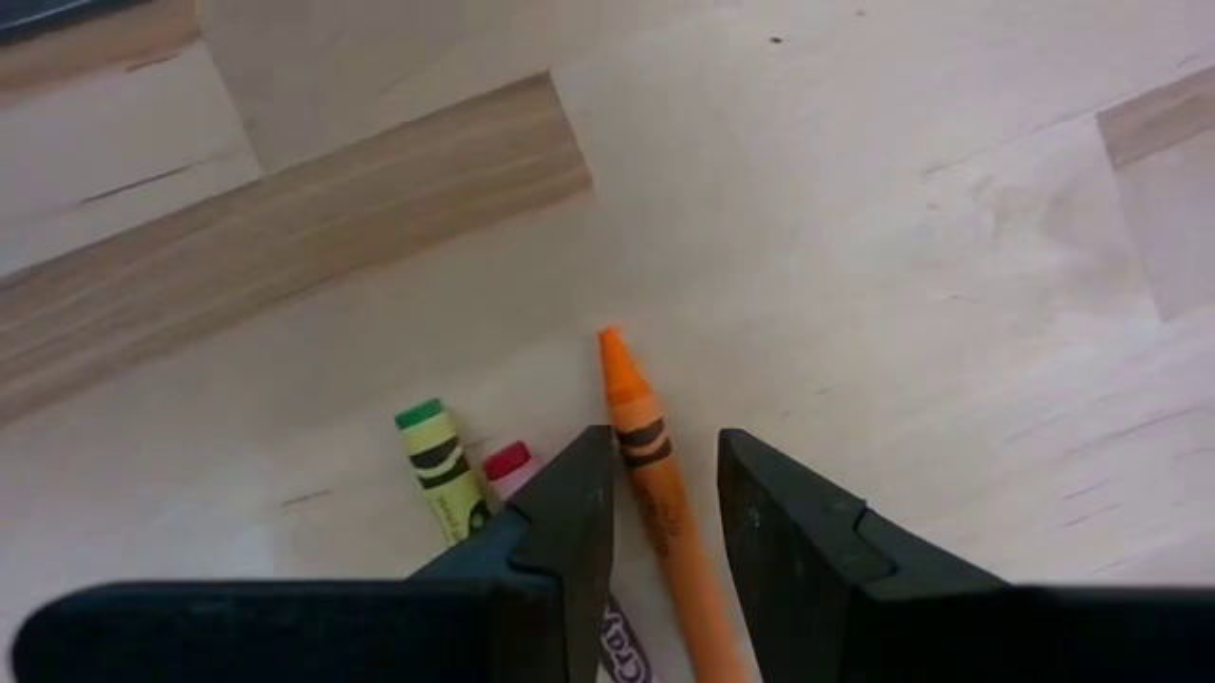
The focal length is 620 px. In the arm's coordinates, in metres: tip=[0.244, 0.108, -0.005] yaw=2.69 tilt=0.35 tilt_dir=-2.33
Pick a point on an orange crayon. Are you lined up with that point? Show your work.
Orange crayon: pixel (646, 456)
Where the gripper would land: (669, 454)
Gap right in the picture ≈ -0.004 m
Gap up in the picture ≈ 0.000 m
Picture right, in the arm's axes = (cos(yaw), sin(yaw)) = (cos(2.69), sin(2.69)) = (-0.900, 0.436)
Picture up, in the arm's axes = (-sin(yaw), cos(yaw)) = (-0.436, -0.900)
Move = gap right × picture right + gap up × picture up = -0.004 × (-0.900, 0.436) + 0.000 × (-0.436, -0.900) = (0.004, -0.002) m
New position = tip + move = (0.244, 0.108) + (0.004, -0.002) = (0.248, 0.106) m
Length of the move = √(0.004² + (-0.002)²) = 0.004 m
Lined up (within 0.02 m)? 0.004 < 0.02, so yes
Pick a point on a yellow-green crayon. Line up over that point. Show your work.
Yellow-green crayon: pixel (437, 465)
Where the gripper would land: (669, 454)
Gap right in the picture ≈ -0.040 m
Gap up in the picture ≈ 0.000 m
Picture right, in the arm's axes = (cos(yaw), sin(yaw)) = (cos(2.69), sin(2.69)) = (-0.900, 0.436)
Picture up, in the arm's axes = (-sin(yaw), cos(yaw)) = (-0.436, -0.900)
Move = gap right × picture right + gap up × picture up = -0.040 × (-0.900, 0.436) + 0.000 × (-0.436, -0.900) = (0.036, -0.017) m
New position = tip + move = (0.244, 0.108) + (0.036, -0.017) = (0.280, 0.091) m
Length of the move = √(0.036² + (-0.017)²) = 0.040 m
Lined up before moving (within 0.02 m)? 0.040 ≥ 0.02, so no
